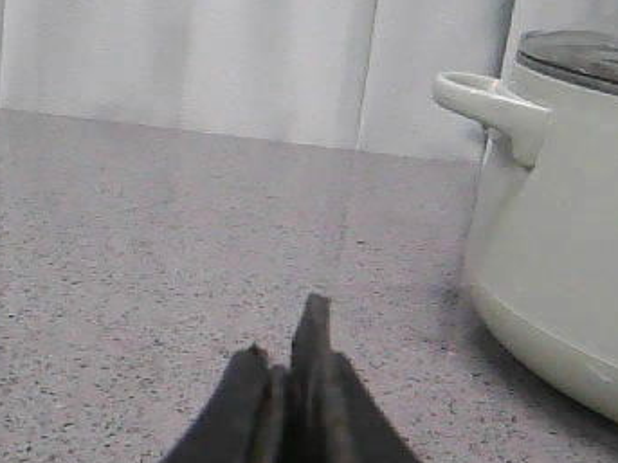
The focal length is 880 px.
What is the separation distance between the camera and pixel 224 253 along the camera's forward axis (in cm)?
49.5

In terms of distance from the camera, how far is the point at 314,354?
0.123 meters

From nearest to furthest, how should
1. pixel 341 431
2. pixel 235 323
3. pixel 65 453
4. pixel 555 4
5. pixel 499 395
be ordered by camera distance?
pixel 341 431 < pixel 65 453 < pixel 499 395 < pixel 235 323 < pixel 555 4

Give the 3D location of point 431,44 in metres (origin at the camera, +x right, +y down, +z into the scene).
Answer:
(0.106, -0.162, 0.761)

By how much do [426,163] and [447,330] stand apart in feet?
1.192

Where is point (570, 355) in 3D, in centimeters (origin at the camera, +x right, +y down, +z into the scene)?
(9.9, 4.7, 34.0)

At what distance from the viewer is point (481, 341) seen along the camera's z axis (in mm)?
422

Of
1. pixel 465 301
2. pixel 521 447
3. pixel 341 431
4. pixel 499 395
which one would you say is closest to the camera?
pixel 341 431

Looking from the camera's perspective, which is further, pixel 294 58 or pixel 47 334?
pixel 294 58

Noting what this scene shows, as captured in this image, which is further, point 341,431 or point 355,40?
point 355,40

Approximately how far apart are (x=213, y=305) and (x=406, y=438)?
132 millimetres

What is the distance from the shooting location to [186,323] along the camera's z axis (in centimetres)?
40.1

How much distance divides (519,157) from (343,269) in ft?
0.524

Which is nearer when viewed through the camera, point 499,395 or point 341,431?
point 341,431

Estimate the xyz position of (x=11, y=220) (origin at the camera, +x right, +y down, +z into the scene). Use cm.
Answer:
(-17.0, -0.6, 50.4)

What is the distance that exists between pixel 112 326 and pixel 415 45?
460mm

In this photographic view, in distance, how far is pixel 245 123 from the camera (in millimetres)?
791

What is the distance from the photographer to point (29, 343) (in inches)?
14.39

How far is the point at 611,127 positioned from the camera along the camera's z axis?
1.045ft

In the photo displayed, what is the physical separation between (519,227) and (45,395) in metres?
0.196

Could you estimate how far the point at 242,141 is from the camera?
2.538 ft

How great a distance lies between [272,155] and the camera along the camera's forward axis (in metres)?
0.736

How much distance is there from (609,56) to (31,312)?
10.36 inches
